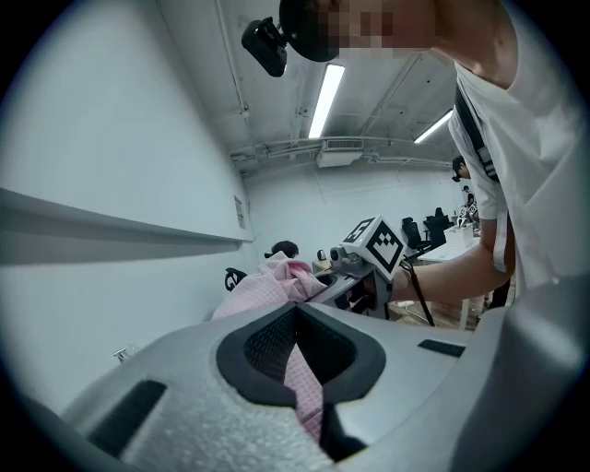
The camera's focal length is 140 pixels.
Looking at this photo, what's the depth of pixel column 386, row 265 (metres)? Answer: Estimated at 0.15 m.
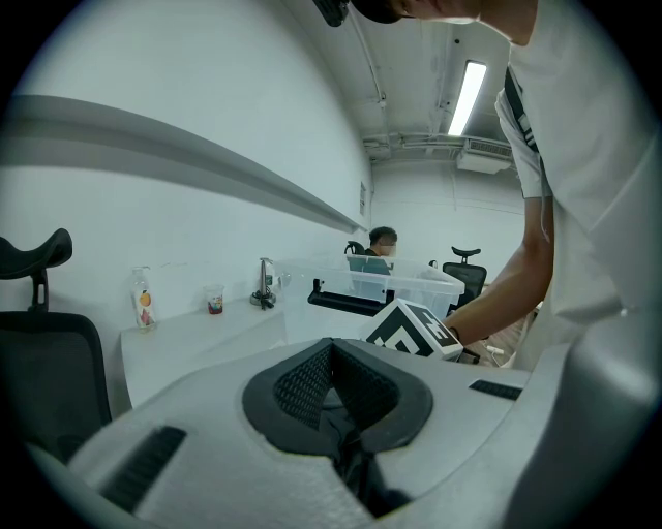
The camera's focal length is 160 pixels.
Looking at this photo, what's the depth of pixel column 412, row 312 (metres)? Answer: Estimated at 0.12 m.
